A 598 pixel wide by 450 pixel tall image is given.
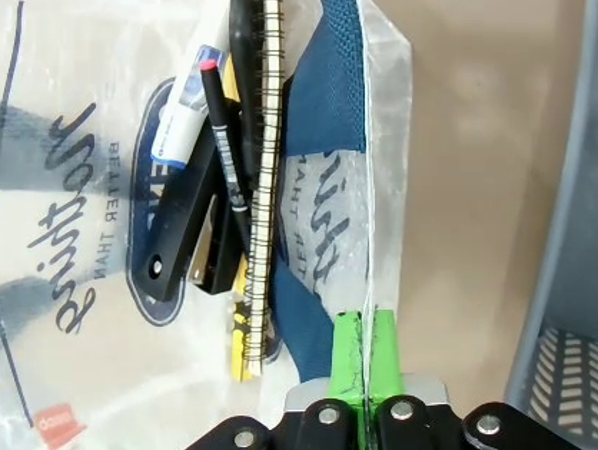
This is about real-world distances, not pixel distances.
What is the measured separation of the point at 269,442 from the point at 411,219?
0.255 m

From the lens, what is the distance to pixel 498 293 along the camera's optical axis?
313 mm

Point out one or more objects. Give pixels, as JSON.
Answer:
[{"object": "slim black pen", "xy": [228, 144]}, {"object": "small red tag", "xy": [52, 422]}]

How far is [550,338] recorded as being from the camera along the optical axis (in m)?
0.274

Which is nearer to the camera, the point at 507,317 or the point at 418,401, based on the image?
the point at 418,401

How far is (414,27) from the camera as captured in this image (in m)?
0.324

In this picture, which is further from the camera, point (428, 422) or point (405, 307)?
point (405, 307)

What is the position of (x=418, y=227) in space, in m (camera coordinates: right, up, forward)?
(0.078, -0.001, 0.333)

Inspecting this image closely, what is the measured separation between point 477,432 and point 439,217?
0.242 m

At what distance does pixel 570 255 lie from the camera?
0.290 metres

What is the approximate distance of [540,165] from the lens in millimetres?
297

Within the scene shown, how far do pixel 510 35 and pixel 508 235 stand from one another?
129 mm

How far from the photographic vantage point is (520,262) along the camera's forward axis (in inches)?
12.05

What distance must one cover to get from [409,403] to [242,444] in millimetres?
37

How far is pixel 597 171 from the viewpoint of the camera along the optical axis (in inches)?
11.06

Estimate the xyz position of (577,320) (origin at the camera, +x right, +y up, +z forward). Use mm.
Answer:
(173, -59, 288)

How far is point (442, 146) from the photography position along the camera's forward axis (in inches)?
12.71
